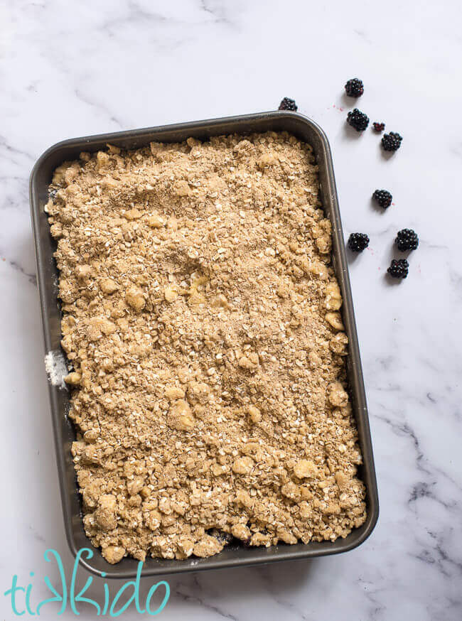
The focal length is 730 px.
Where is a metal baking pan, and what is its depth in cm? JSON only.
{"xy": [55, 339], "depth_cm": 57.6}
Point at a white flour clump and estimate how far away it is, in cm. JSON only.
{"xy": [55, 367], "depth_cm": 57.2}
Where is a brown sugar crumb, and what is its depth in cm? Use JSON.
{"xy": [203, 349], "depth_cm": 56.6}
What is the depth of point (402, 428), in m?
0.626
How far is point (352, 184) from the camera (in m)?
0.638
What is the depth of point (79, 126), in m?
0.640
